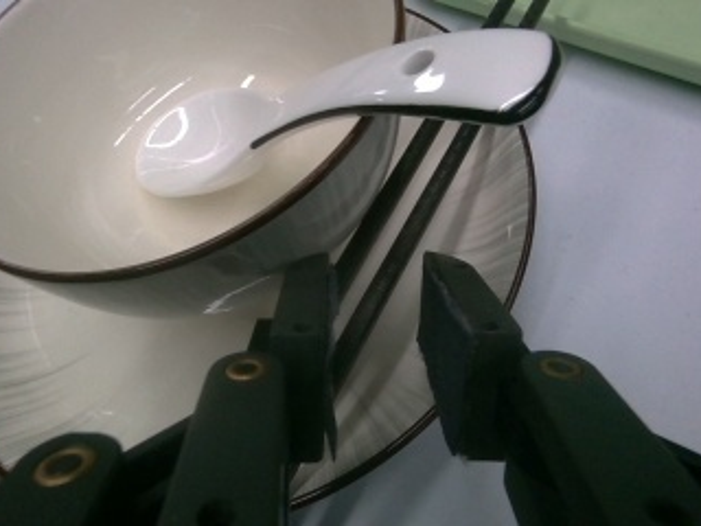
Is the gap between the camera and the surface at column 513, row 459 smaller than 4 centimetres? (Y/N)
N
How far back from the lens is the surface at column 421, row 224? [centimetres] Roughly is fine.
around 15 centimetres
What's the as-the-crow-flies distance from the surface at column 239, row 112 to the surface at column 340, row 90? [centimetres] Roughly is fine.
around 7 centimetres
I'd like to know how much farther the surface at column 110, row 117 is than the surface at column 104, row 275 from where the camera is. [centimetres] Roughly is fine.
around 6 centimetres
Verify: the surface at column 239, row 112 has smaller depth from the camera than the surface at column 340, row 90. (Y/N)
N
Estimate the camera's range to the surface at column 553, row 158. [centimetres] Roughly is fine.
around 17 centimetres
